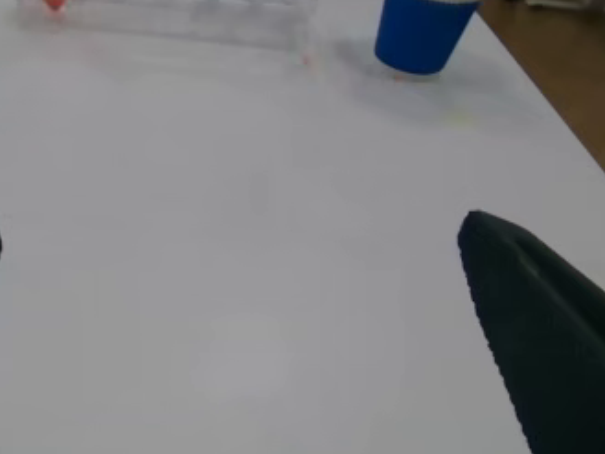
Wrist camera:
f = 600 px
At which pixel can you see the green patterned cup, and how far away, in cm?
No green patterned cup in view, so I can't say.

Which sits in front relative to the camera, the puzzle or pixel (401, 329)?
I can't find the puzzle in this picture.

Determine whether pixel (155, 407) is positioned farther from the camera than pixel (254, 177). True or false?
False.

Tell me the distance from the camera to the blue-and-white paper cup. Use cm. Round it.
47 centimetres.

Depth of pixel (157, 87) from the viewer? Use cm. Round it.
44 centimetres.

